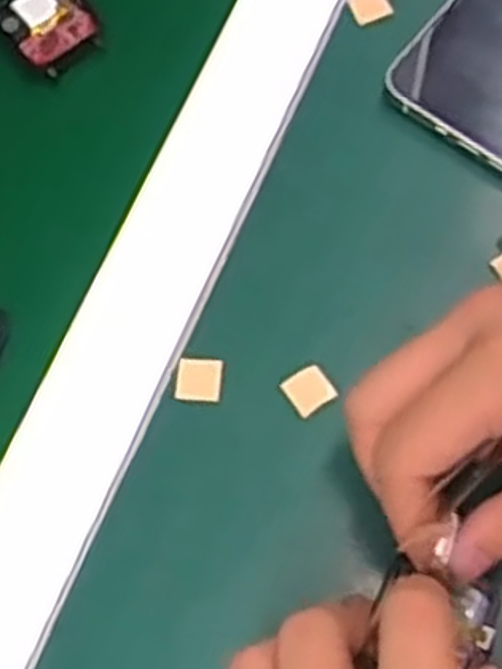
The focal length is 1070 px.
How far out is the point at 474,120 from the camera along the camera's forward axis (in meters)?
0.411

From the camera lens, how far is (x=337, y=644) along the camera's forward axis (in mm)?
292

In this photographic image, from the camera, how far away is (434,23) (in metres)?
0.430

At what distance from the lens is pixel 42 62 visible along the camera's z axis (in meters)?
0.440

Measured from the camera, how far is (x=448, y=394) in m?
0.299

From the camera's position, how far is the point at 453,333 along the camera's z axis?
315mm

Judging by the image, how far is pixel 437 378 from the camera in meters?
0.312

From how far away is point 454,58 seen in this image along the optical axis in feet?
1.397
